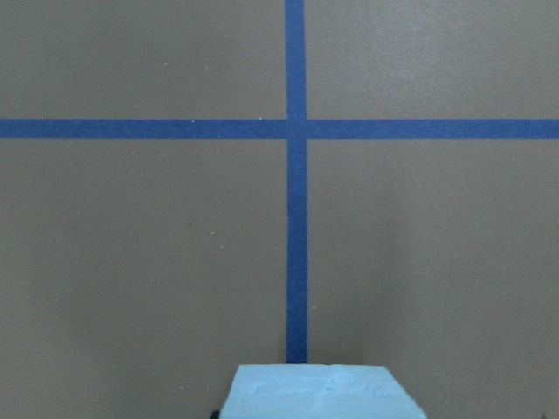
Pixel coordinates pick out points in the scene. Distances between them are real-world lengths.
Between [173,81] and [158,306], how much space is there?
111 mm

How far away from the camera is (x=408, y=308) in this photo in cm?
18.8

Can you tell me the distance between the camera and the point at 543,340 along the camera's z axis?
185 millimetres

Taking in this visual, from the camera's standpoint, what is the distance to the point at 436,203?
0.632 feet

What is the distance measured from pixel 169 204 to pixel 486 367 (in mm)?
166

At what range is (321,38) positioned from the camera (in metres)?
0.203

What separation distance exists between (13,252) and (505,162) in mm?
241

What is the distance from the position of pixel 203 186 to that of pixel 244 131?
3.3cm

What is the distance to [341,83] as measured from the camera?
0.656ft

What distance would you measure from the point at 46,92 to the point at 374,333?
0.199 m

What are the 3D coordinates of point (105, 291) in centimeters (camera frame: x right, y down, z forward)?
(-8.3, 3.9, 19.1)

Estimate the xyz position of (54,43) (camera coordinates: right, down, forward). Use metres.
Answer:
(-0.115, -0.084, 0.205)

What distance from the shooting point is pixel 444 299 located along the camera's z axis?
188 mm

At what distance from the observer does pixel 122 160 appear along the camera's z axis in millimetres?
198

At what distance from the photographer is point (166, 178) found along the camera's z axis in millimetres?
197

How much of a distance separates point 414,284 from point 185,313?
0.108 m

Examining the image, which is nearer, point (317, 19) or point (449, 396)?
point (449, 396)

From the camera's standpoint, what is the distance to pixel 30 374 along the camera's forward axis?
0.188m

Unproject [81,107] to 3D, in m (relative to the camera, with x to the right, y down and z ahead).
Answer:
(-0.099, -0.050, 0.201)
